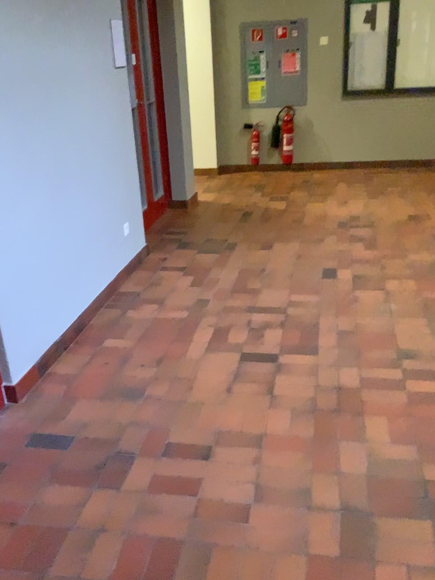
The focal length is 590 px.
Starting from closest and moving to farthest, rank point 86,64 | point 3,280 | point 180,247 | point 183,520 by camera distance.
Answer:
point 183,520
point 3,280
point 86,64
point 180,247

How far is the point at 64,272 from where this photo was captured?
3.27 m

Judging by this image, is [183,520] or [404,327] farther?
[404,327]

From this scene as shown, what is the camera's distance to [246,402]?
8.79 feet

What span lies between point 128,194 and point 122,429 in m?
2.13

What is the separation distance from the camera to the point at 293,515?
6.58 ft

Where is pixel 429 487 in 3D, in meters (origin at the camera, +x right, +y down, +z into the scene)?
(0.76, 0.71, 2.10)

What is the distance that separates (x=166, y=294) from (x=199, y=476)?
6.06 ft

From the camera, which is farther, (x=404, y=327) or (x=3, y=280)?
(x=404, y=327)

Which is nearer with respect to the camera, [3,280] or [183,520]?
[183,520]

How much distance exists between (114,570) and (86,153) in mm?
2439

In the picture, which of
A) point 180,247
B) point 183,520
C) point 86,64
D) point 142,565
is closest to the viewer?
point 142,565

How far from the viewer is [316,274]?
4111mm

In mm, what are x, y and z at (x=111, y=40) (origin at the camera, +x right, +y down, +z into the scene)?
(-691, -1628, 3855)

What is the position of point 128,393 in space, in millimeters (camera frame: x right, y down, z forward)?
(-427, 496, 2786)

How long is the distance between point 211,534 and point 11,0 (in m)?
2.43

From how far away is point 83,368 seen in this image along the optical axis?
302cm

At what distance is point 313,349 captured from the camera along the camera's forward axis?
3.11m

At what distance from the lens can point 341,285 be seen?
3907 mm

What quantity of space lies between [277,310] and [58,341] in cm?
131

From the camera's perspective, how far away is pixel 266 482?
85.4 inches

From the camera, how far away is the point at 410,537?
1893mm

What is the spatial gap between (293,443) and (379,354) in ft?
2.84
